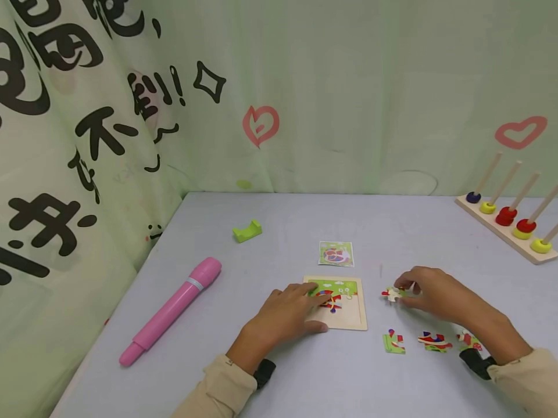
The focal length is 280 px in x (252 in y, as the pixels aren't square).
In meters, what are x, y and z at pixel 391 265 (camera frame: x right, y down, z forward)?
(0.225, 0.124, 0.566)

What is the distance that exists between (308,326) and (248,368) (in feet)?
0.41

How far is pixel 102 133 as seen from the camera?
1.754 ft

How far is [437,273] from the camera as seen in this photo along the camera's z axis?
42.7 centimetres

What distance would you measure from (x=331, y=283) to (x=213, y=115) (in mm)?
450

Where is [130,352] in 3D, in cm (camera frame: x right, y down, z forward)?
(-23.7, 25.5, 45.3)

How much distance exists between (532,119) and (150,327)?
826 mm

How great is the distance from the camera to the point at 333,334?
47.2 cm

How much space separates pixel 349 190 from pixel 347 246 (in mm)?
190

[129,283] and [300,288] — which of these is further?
[129,283]

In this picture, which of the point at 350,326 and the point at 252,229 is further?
the point at 252,229

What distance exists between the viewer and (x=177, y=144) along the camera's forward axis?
2.286 feet

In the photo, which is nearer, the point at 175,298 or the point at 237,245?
the point at 175,298

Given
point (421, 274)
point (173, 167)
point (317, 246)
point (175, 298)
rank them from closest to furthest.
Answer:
point (421, 274)
point (175, 298)
point (317, 246)
point (173, 167)

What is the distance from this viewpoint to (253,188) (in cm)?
76.7

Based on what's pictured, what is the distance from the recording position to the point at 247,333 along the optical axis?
0.39m

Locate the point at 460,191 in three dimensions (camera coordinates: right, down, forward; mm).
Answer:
(426, -47, 668)

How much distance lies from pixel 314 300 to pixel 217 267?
0.22 m

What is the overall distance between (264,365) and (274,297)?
109mm

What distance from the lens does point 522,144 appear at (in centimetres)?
56.7

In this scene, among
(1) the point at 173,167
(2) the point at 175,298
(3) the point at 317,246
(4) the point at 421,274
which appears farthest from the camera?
(1) the point at 173,167

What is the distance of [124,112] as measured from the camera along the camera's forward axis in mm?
545

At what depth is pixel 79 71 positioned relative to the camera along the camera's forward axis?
47.3cm
